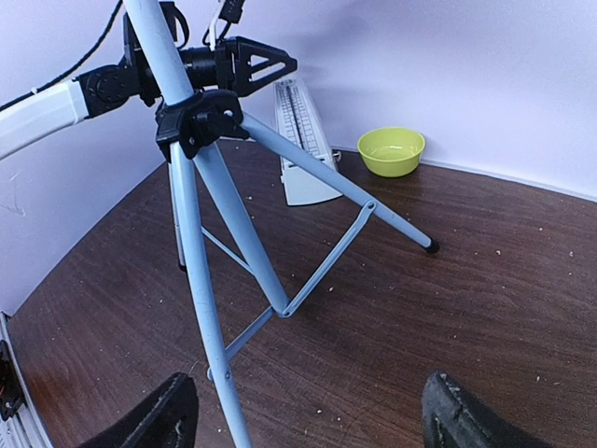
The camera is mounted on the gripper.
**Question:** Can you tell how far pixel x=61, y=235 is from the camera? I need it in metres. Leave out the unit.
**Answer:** 0.603

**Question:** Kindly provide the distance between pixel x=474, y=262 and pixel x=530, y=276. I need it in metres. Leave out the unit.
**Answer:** 0.078

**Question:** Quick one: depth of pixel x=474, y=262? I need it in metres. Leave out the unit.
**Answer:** 0.358

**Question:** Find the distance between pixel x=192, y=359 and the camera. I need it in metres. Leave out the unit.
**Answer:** 0.348

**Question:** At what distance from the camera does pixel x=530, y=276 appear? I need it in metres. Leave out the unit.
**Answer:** 0.318

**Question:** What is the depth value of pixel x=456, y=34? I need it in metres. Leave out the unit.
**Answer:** 0.373

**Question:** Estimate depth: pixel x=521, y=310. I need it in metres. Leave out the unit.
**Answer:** 0.293

